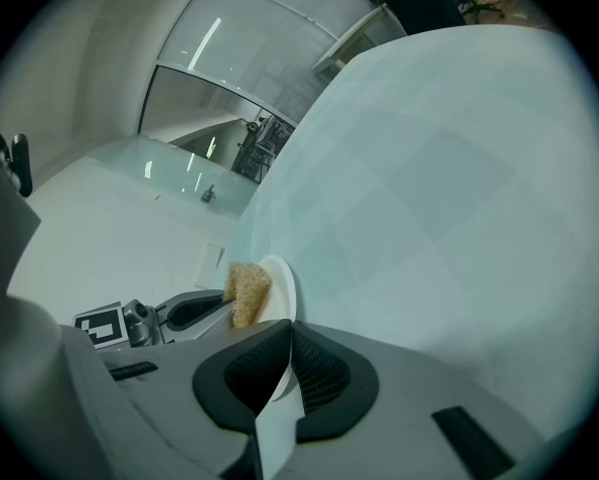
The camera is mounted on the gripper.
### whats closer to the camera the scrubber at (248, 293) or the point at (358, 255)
the point at (358, 255)

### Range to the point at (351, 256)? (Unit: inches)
3.9 in

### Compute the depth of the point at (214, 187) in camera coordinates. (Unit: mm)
1306 mm

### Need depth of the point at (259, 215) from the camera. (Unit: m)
0.316 m

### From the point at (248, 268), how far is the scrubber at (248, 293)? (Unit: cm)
2.8 cm

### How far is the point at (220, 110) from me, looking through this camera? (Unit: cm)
270.9 cm

